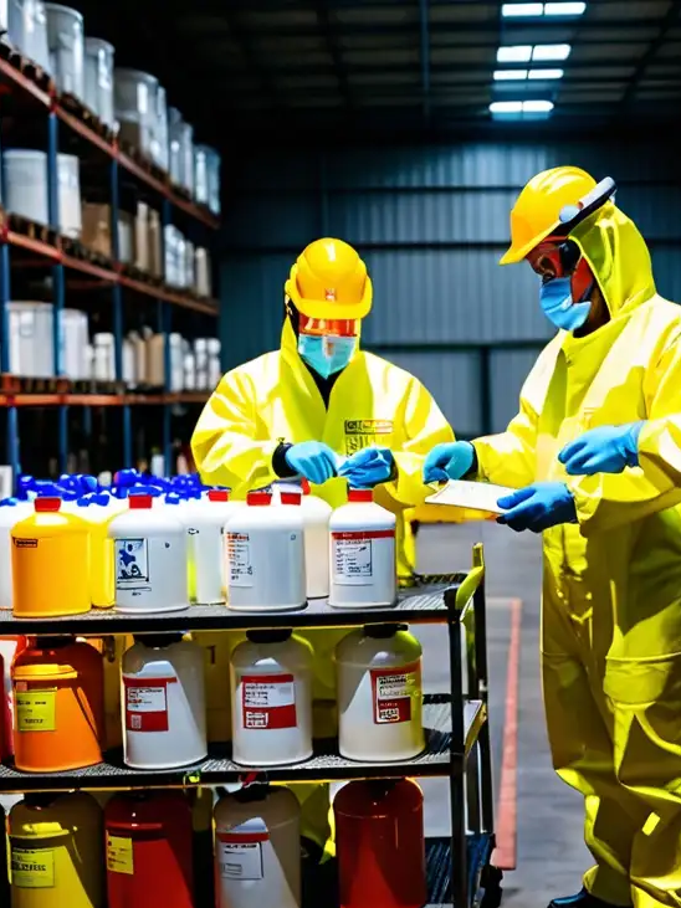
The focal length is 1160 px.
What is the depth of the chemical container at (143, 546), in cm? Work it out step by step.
Edges: (145, 493), (149, 613)
Physical span ≈ 35.1 cm
Apparent span = √((149 - 145)² + (613 - 493)²) = 120 px
Depth = focal length · physical span / apparent span = 1160 · 35.1 / 120 = 339.3 cm
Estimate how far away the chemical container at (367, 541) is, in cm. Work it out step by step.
Edges: (363, 488), (362, 608)
Physical span ≈ 35.0 cm
Apparent span = √((363 - 362)² + (608 - 488)²) = 120 px
Depth = focal length · physical span / apparent span = 1160 · 35.0 / 120 = 338.3 cm
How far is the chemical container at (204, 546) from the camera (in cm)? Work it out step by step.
Edges: (211, 489), (194, 603)
Physical span ≈ 35.5 cm
Apparent span = √((211 - 194)² + (603 - 489)²) = 115 px
Depth = focal length · physical span / apparent span = 1160 · 35.5 / 115 = 358.1 cm
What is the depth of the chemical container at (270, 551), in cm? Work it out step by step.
Edges: (263, 489), (263, 612)
Physical span ≈ 35.6 cm
Apparent span = 612 - 489 = 123 px
Depth = focal length · physical span / apparent span = 1160 · 35.6 / 123 = 335.7 cm
